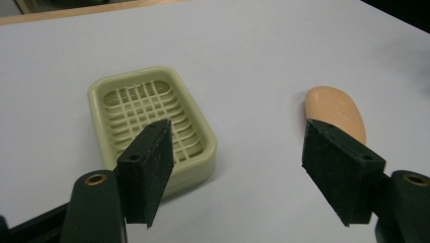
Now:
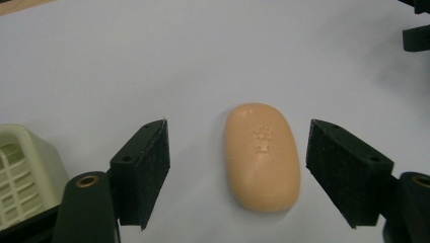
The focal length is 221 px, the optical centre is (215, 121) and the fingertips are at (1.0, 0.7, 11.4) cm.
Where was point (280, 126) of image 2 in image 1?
[349, 106]
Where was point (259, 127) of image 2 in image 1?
[332, 105]
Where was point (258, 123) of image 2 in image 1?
[331, 101]
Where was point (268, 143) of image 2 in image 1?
[340, 118]
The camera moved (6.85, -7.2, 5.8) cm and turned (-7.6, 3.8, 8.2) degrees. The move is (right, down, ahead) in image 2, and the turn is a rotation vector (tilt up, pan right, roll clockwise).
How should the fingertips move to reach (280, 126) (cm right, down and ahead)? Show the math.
Same point in image 1: (349, 106)
Lens distortion: small
Corrected for the turn = (349, 106) rotated by (7.6, -3.8, -8.2) degrees = (327, 59)
Parallax in y = 59 − 126 = -67 px
Pixels from centre = 59 − 121 = -62 px
Depth = (focal length × move down − pixels from centre × move ahead) / parallax = (221 × (-7.2) − (-62) × 5.8) / (-67) = (-1591.2 − (-359.6)) / (-67) = -1231.6 / (-67) = 18.4 cm
Right of the camera = (x − centre x) × depth / focal length = (280 − 215) × 18.4 / 221 = 5.4 cm
Down from the camera = (y − centre y) × depth / focal length = (126 − 121) × 18.4 / 221 = 0.4 cm
Offset = (right, down, depth) − fingertips = (5.4, 0.4, 18.4) − (1.0, 0.7, 11.4) = (4.4, -0.3, 7.0) cm
Between the fingers? no
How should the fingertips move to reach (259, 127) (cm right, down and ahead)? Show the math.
Same point in image 1: (332, 105)
Lens distortion: small
Corrected for the turn = (332, 105) rotated by (7.6, -3.8, -8.2) degrees = (311, 61)
Parallax in y = 61 − 127 = -66 px
Pixels from centre = 61 − 121 = -60 px
Depth = (focal length × move down − pixels from centre × move ahead) / parallax = (221 × (-7.2) − (-60) × 5.8) / (-66) = (-1591.2 − (-348)) / (-66) = -1243.2 / (-66) = 18.8 cm
Right of the camera = (x − centre x) × depth / focal length = (259 − 215) × 18.8 / 221 = 3.7 cm
Down from the camera = (y − centre y) × depth / focal length = (127 − 121) × 18.8 / 221 = 0.5 cm
Offset = (right, down, depth) − fingertips = (3.7, 0.5, 18.8) − (1.0, 0.7, 11.4) = (2.7, -0.2, 7.4) cm
Between the fingers? no
